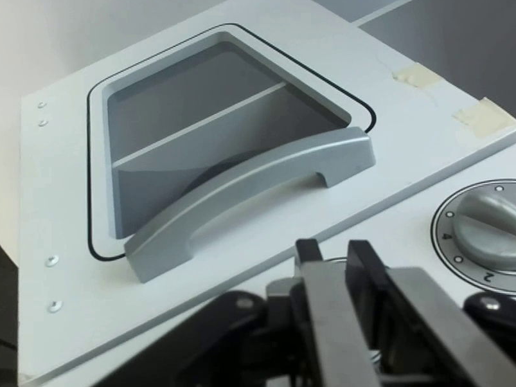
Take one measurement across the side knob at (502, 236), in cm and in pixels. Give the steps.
Actual size ≈ 2.9 cm
Edges: (496, 270), (511, 196)
Apparent size = √((511 - 496)² + (270 - 196)²) = 76 px
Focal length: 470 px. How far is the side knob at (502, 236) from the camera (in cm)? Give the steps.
Distance from the camera = focal length · actual size / apparent size = 470 · 2.9 / 76 = 17.9 cm
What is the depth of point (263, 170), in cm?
20.4
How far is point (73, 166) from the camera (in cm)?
30.4
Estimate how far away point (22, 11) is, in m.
0.424
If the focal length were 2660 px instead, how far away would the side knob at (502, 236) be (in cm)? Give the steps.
Distance from the camera = focal length · actual size / apparent size = 2660 · 2.9 / 76 = 101.5 cm
